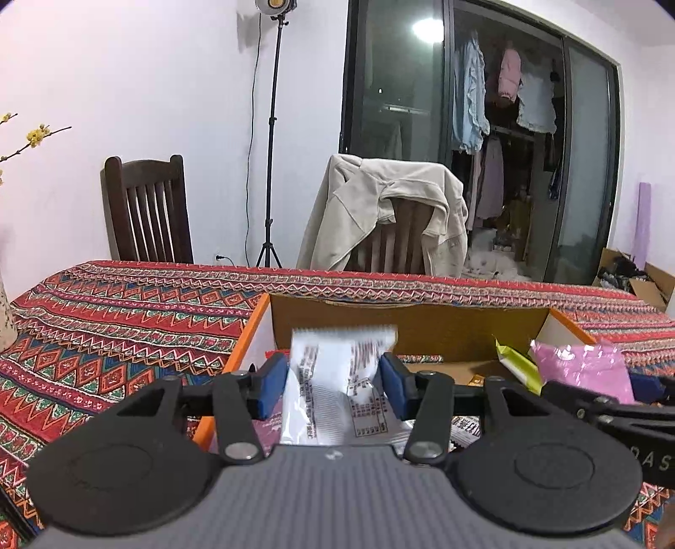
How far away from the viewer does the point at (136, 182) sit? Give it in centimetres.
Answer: around 69.1 centimetres
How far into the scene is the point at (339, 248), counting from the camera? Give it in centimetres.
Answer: around 105.1 centimetres
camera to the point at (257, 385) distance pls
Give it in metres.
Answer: around 0.102 metres
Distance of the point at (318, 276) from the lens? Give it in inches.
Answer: around 21.4 inches
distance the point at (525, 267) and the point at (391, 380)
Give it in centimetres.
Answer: around 356.8 centimetres
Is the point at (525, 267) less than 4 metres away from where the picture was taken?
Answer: yep
